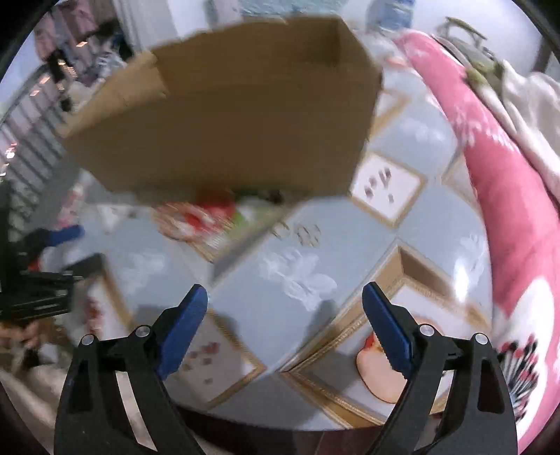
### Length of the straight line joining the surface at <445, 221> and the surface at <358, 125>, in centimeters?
Just about 11.8 cm.

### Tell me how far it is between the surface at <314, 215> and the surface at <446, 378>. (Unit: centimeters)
16.5 cm or so.

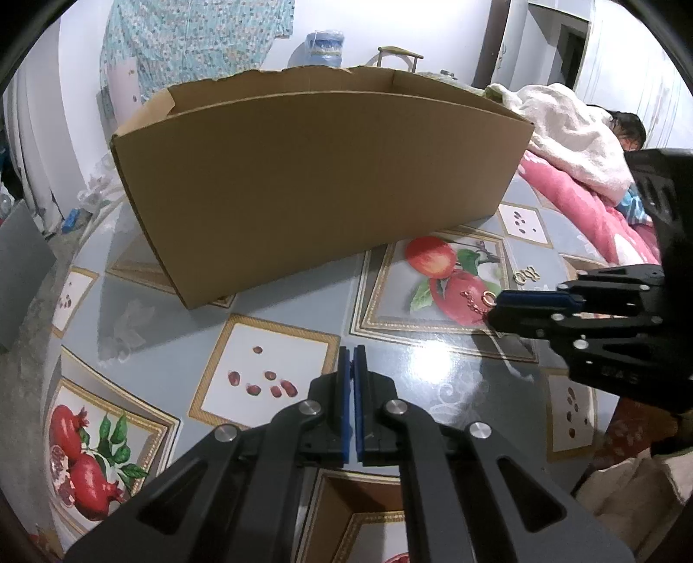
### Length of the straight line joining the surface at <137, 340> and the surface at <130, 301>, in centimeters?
Just about 3.6 cm.

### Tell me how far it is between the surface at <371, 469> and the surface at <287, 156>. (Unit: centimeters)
14.4 cm or so.

